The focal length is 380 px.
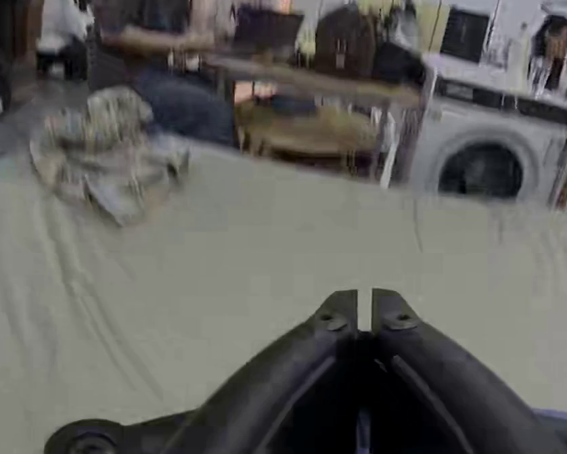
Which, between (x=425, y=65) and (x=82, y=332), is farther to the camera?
(x=425, y=65)

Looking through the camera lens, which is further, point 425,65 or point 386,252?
point 425,65

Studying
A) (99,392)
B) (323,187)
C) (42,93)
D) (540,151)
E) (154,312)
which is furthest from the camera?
(42,93)

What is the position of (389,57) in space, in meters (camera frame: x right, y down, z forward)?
(0.406, -0.656, 1.353)

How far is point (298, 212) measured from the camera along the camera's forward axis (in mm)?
864

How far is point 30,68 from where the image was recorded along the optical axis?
325.4 centimetres

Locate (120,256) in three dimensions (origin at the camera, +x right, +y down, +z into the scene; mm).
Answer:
(-280, 61, 644)

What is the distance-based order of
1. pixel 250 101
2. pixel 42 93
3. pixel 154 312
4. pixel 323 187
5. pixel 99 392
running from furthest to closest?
pixel 42 93 > pixel 250 101 > pixel 323 187 > pixel 154 312 > pixel 99 392

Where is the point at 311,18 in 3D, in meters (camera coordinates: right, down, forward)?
(0.359, -3.209, 5.360)

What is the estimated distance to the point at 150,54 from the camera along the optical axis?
1389 mm

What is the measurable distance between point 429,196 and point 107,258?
2.684ft

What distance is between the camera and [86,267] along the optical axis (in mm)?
604

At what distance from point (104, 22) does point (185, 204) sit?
909mm

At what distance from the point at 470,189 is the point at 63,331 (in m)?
1.422

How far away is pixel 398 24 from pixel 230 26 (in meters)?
4.545

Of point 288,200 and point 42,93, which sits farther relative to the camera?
point 42,93

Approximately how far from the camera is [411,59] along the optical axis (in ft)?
4.375

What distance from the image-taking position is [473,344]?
56.9cm

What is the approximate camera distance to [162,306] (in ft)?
1.888

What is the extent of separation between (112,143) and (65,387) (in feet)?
1.856

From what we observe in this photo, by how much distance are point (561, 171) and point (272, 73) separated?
4.038 ft

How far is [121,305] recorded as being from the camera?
56.0cm

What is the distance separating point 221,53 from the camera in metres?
1.404
